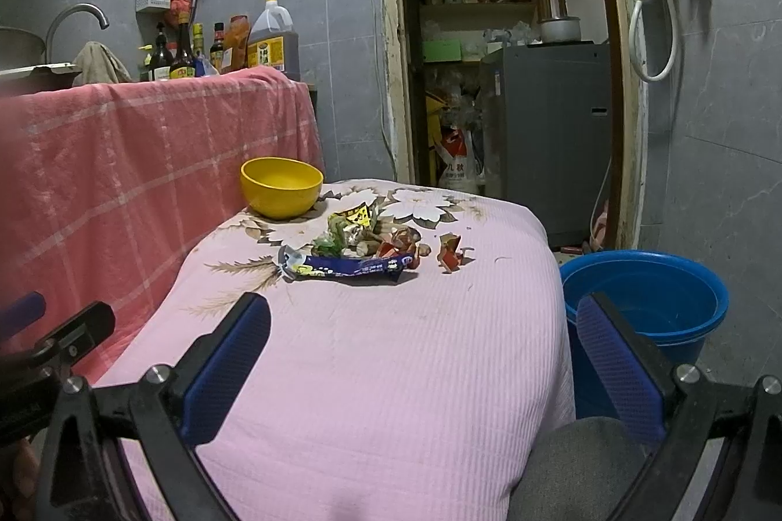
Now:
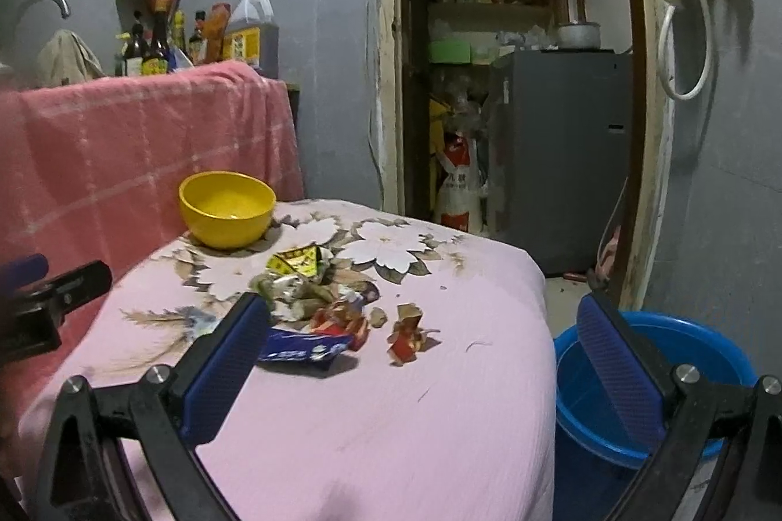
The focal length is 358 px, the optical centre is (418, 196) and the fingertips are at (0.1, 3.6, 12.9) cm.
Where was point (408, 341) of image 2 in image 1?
[453, 255]
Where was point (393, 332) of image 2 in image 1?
[441, 251]
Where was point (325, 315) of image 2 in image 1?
[390, 244]
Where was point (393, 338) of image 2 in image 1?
[442, 254]
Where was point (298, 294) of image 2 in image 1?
[360, 237]
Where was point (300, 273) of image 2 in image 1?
[358, 224]
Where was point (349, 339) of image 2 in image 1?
[411, 256]
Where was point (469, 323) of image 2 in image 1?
[493, 246]
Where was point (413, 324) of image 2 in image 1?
[454, 245]
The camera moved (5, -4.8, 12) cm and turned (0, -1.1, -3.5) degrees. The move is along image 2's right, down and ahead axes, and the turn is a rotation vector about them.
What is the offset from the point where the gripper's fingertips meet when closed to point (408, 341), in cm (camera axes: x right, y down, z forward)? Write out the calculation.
Same point in image 1: (453, 255)
Lens distortion: too large to triangulate
Depth ~ 27.8 cm
Right of the camera ~ -0.8 cm
Down from the camera ~ 12.0 cm
From the fingertips = (right, down, depth) - fingertips = (-0.8, 12.0, 27.8) - (0.1, 3.6, 12.9) = (-0.9, 8.4, 14.9) cm
Between the fingers? no
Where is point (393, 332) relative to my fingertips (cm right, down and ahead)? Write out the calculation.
Same point in image 1: (441, 251)
Lens distortion: too large to triangulate
Depth ~ 28.3 cm
Right of the camera ~ -2.1 cm
Down from the camera ~ 11.4 cm
From the fingertips = (right, down, depth) - fingertips = (-2.1, 11.4, 28.3) - (0.1, 3.6, 12.9) = (-2.2, 7.8, 15.4) cm
Between the fingers? no
